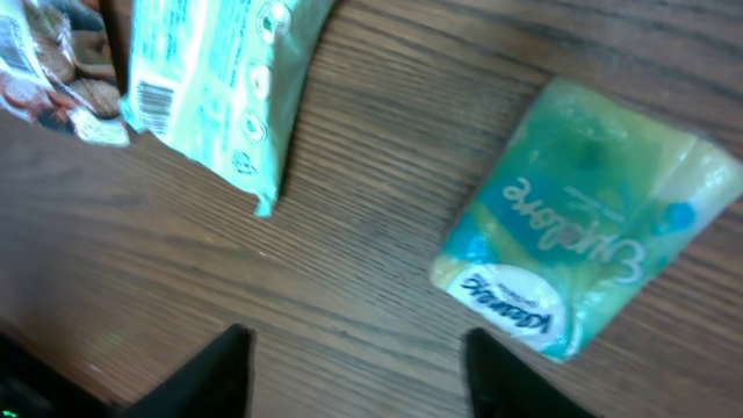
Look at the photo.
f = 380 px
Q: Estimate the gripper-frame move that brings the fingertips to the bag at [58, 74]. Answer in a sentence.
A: Travel 5 inches left, 2 inches up and 4 inches forward.
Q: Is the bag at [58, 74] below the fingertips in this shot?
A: No.
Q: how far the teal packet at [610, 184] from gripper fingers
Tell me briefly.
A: Something like 3 inches.
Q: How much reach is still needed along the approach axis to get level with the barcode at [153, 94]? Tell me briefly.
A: Around 3 inches to go.
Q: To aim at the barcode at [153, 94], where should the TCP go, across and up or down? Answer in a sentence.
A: Translate 3 inches left and 2 inches up.
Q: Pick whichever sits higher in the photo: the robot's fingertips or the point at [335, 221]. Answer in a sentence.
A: In the photo, the point at [335, 221] appears higher than the robot's fingertips.
